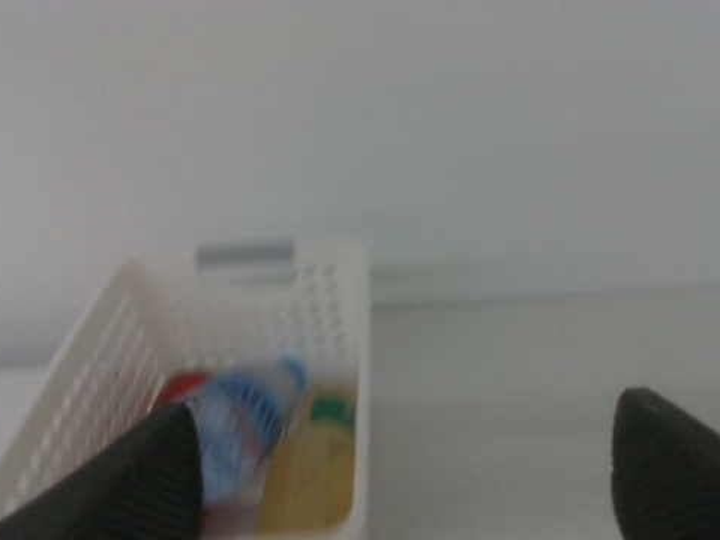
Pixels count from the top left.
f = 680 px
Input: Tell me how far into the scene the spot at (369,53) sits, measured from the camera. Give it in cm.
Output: about 52.0 cm
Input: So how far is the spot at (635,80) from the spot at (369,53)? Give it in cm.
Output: about 21.2 cm
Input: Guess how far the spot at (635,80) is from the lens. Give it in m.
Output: about 0.534 m
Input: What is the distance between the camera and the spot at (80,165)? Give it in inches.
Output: about 22.5 in
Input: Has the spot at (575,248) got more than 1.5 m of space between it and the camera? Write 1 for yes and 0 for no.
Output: 0
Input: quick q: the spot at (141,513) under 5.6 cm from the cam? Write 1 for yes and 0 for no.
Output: 0
